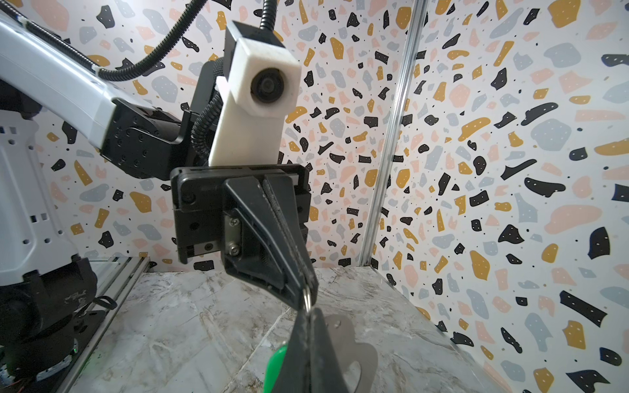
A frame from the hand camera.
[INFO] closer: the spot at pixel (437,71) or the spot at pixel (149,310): the spot at pixel (149,310)
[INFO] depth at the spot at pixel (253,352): 0.409 m
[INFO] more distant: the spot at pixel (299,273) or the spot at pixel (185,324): the spot at pixel (185,324)
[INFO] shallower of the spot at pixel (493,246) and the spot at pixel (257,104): the spot at pixel (257,104)
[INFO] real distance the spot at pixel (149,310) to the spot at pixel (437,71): 0.938 m
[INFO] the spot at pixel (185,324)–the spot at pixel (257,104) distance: 0.479 m
